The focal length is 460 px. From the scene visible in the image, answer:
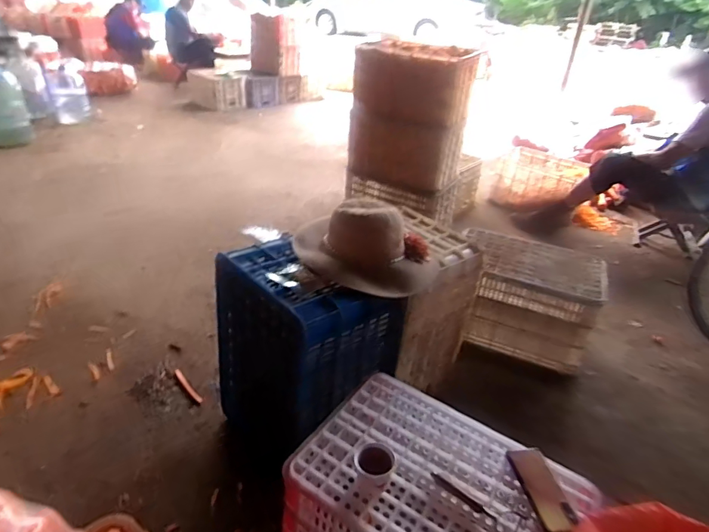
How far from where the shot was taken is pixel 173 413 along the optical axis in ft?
4.083

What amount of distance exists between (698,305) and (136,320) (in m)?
1.955

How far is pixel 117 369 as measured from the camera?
1.360 metres

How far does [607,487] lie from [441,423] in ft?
1.974

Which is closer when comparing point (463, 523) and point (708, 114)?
point (463, 523)

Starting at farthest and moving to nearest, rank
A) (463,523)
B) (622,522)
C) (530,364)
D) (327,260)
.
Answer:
1. (530,364)
2. (327,260)
3. (463,523)
4. (622,522)

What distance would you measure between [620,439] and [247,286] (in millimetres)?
1134

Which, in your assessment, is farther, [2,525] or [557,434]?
[557,434]

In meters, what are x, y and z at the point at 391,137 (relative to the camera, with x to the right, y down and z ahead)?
(0.164, -0.566, 2.001)

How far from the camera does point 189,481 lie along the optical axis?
1.108 meters

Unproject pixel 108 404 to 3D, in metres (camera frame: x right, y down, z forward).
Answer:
(-0.679, 0.383, 1.255)

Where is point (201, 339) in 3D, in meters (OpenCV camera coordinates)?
(-0.506, 0.242, 1.505)

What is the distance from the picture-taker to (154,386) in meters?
1.310

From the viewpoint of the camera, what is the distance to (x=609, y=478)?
1214 millimetres

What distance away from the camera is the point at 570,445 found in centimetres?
129.7

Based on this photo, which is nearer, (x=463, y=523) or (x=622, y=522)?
(x=622, y=522)

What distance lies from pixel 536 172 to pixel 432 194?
0.868 m

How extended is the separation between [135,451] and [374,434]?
0.646 m

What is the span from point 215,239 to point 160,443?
1.071m

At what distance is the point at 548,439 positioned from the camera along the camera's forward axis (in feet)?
4.312

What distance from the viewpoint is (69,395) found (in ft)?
4.171

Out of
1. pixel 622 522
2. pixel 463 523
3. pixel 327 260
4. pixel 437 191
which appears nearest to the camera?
pixel 622 522

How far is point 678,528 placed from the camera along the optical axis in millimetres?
650
